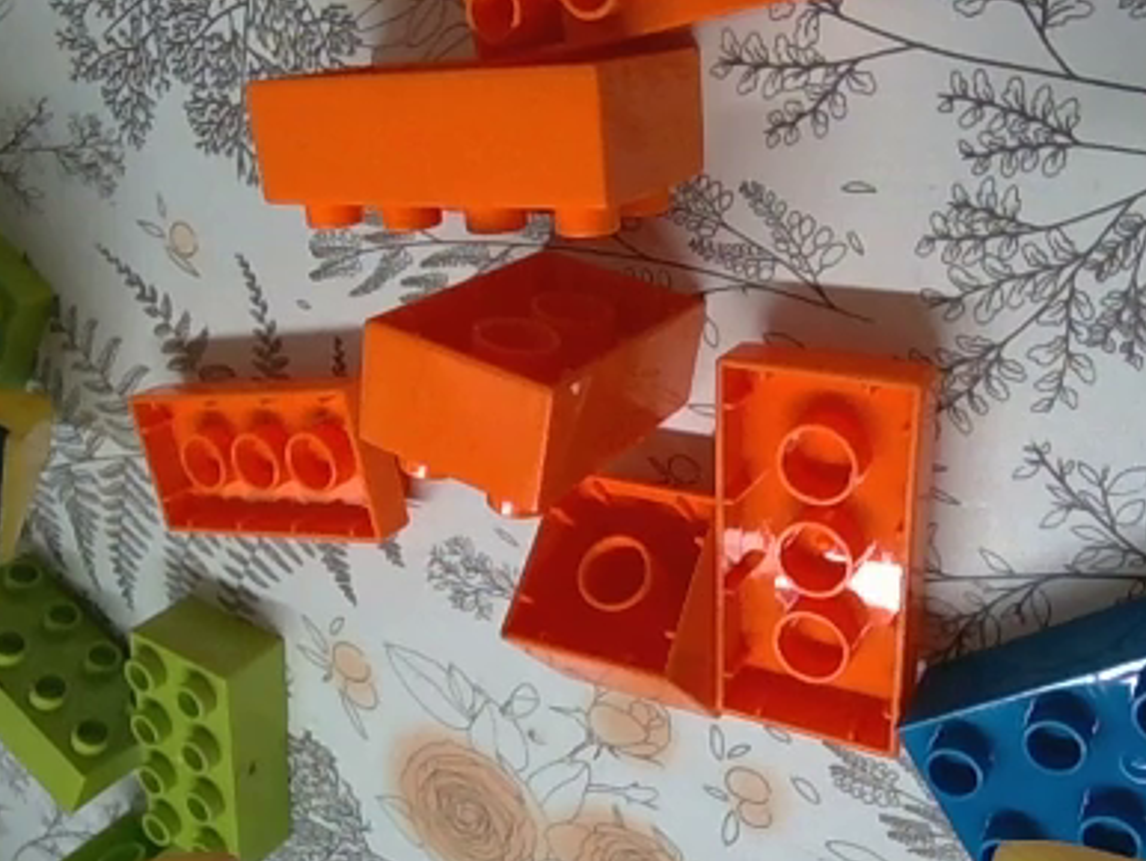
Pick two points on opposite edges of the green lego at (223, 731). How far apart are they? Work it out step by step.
Actual span ≈ 3.6 cm
Opposite edges: (136, 734), (287, 729)
Span in the image = √((287 − 136)² + (734 − 729)²) = 151 px
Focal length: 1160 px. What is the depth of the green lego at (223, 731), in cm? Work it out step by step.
Distance = focal length × actual span / span in the image = 1160 × 3.6 / 151 = 27.7 cm
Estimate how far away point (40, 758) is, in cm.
29.1
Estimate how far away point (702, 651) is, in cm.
19.0
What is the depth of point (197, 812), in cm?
28.0
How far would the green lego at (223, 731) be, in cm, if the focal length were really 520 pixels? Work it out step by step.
Distance = focal length × actual span / span in the image = 520 × 3.6 / 151 = 12.4 cm
